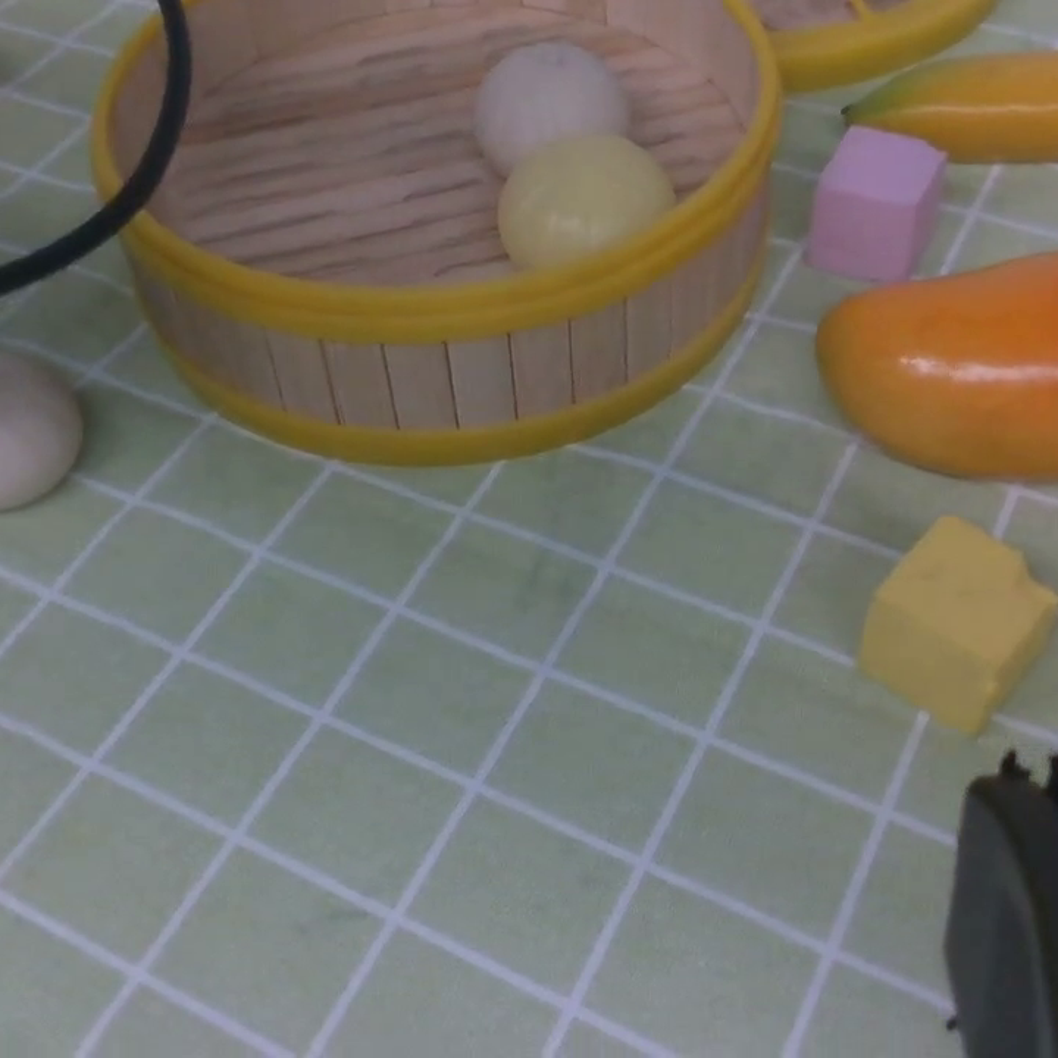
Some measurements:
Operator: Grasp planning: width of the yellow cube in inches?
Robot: 1.6
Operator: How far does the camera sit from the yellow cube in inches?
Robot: 13.0
